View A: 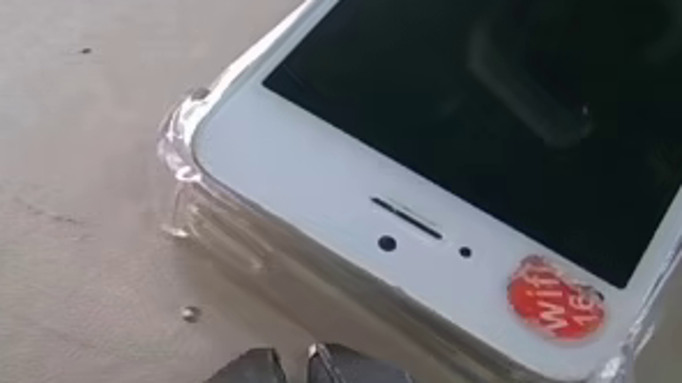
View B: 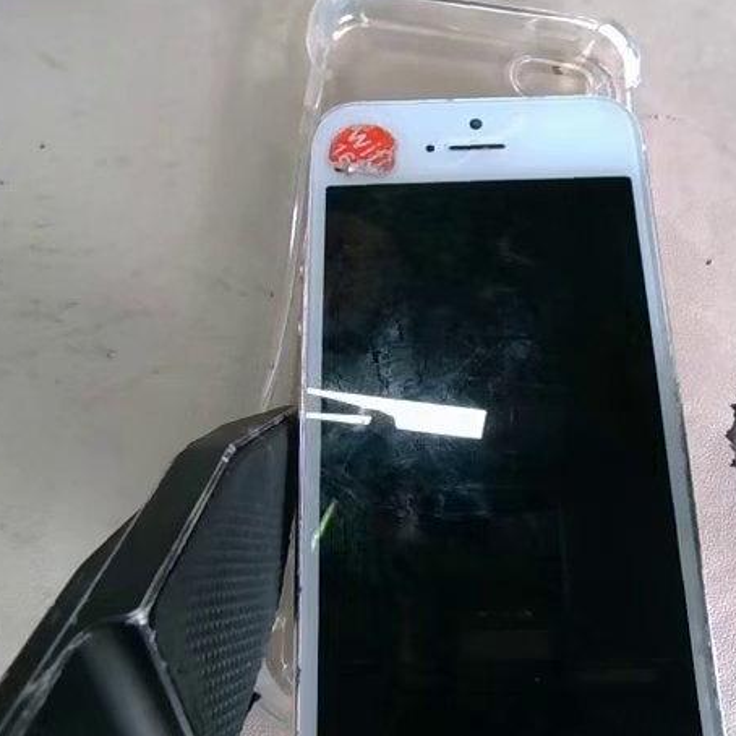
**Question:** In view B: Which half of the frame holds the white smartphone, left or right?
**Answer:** right

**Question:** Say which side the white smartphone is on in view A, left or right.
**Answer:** right

